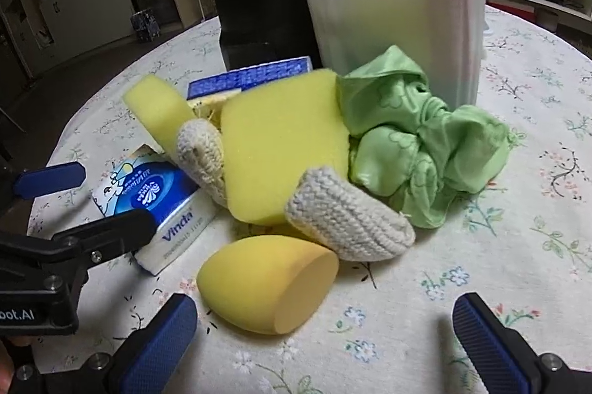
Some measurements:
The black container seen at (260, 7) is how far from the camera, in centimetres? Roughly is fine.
16

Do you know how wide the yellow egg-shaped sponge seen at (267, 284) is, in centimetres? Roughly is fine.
5

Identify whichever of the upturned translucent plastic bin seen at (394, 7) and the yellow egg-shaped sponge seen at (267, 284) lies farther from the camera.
upturned translucent plastic bin

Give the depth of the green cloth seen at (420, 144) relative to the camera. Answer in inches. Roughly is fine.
5

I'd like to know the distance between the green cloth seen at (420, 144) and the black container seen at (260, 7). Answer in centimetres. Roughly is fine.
13

